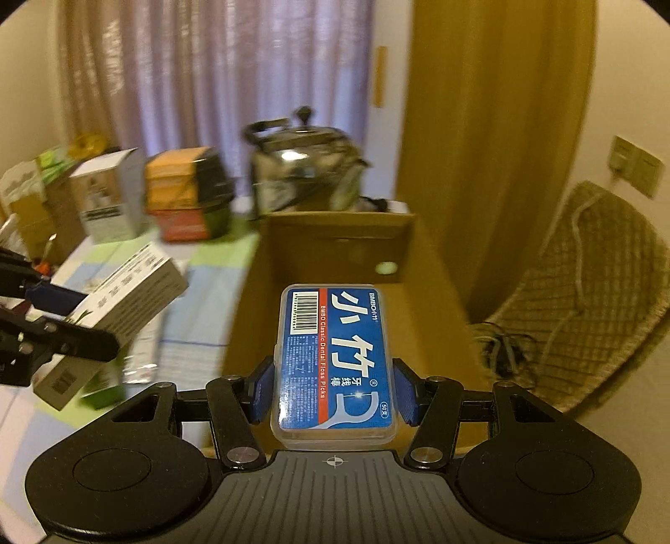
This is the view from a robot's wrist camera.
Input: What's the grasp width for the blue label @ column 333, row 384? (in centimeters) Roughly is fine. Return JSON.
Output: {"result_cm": 4}
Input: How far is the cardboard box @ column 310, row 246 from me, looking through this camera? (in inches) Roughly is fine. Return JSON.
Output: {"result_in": 18}
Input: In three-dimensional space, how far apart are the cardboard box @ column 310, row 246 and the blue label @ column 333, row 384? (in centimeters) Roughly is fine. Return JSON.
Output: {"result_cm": 35}
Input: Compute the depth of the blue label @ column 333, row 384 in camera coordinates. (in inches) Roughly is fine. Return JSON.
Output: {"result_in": 5}
